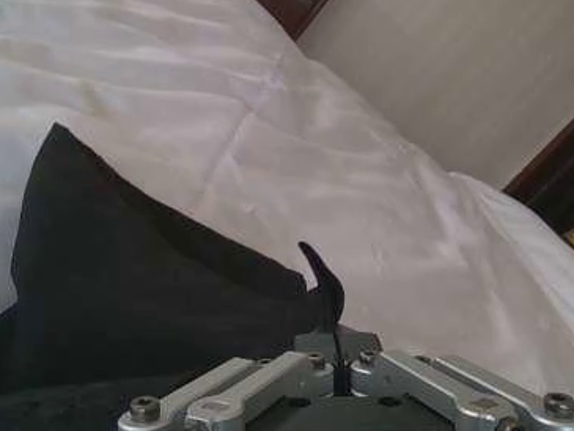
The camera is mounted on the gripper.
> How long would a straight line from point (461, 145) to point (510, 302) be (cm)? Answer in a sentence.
Between point (461, 145) and point (510, 302), the distance is 294.7 cm.
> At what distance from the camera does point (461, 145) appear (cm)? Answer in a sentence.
The depth of point (461, 145) is 364.2 cm.
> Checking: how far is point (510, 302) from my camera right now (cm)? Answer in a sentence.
The estimated depth of point (510, 302) from the camera is 83.7 cm.
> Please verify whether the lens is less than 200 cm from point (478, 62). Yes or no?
No.
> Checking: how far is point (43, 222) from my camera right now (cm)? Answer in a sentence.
The depth of point (43, 222) is 28.2 cm.
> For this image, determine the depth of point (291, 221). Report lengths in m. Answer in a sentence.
The distance from the camera to point (291, 221) is 0.525 m.
